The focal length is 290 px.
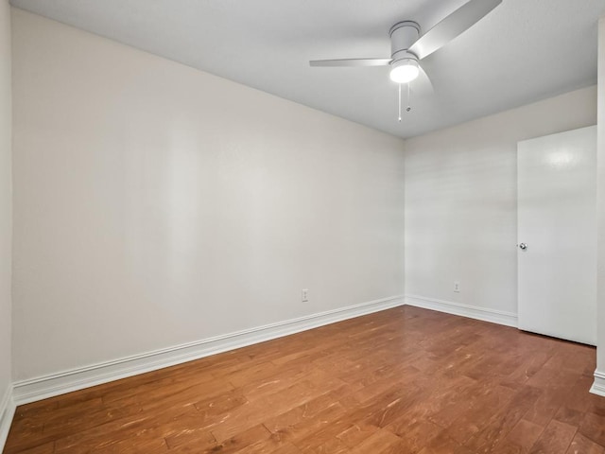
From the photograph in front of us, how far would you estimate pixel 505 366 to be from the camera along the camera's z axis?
2.25 m

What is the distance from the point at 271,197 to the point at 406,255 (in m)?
2.41

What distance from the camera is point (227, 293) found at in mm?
2592

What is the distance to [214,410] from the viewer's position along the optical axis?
5.61 feet

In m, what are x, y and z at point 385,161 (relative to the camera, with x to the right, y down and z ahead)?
(1.17, -0.93, 4.05)

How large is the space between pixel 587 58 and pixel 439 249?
7.66 ft

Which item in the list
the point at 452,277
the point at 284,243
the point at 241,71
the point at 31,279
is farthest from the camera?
the point at 452,277

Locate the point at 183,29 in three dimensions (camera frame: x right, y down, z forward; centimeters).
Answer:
(-81, -135, 197)

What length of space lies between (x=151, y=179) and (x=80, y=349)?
1.27 m

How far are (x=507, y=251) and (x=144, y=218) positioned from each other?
12.2ft

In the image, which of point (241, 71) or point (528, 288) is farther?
point (528, 288)

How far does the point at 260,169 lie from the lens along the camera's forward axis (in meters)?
2.81

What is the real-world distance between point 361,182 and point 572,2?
2329mm

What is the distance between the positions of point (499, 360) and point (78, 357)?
3157mm

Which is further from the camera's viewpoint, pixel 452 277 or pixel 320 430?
pixel 452 277

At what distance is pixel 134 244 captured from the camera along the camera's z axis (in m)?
2.14

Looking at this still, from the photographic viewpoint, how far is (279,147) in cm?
295

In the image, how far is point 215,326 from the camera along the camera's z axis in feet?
8.26

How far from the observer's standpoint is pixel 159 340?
2.24m

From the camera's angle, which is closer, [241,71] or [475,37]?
[475,37]

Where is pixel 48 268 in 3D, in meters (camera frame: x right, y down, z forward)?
(-1.63, 0.26, 1.84)

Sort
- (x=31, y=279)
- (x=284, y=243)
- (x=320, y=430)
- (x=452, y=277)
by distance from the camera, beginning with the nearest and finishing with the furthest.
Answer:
(x=320, y=430)
(x=31, y=279)
(x=284, y=243)
(x=452, y=277)

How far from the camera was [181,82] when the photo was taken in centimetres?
236
